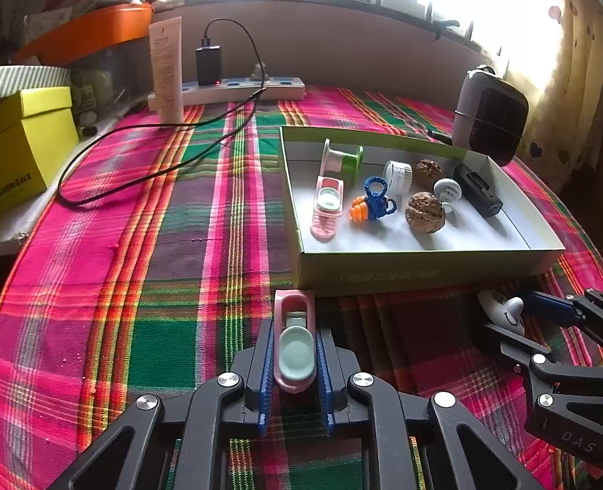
Estimate the camera's range to point <410, 334>. In centimeters, please. Tell me briefly. -> Around 13.1 centimetres.
If you measured from the camera, would point <256, 49> or point <484, 228> be closer? Answer in a sentence. -> It's point <484, 228>.
How far away from the viewer does point <498, 260> sit, in centimeters? Tell me briefly. -> Looks like 13.8 centimetres.
Where along the depth axis is point <190, 225>, counting from the camera, in centimeters? Tell me briefly. -> 17.1 centimetres, roughly.
What's the z-distance of point <405, 333> from the camera, in centimeters? Tell me briefly. -> Somewhere near 13.2 centimetres.
